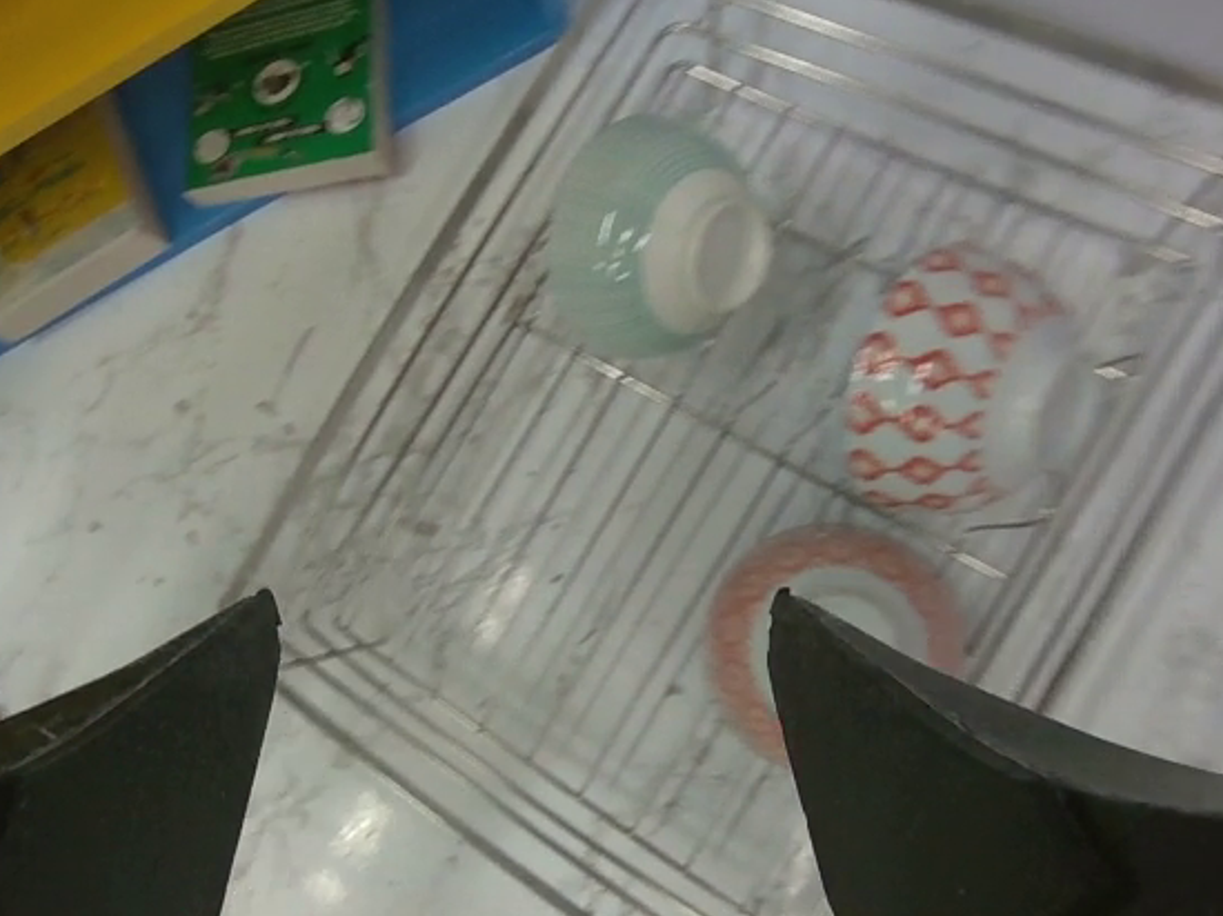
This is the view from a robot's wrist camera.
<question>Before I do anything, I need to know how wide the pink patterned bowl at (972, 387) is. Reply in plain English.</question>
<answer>The pink patterned bowl at (972, 387) is roughly 9.7 cm across.</answer>
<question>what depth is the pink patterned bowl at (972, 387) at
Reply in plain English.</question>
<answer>The distance from the camera to the pink patterned bowl at (972, 387) is 31.8 cm.</answer>
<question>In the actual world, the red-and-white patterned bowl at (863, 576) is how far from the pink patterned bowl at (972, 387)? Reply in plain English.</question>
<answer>The estimated distance from the pink patterned bowl at (972, 387) to the red-and-white patterned bowl at (863, 576) is 8.8 cm.</answer>
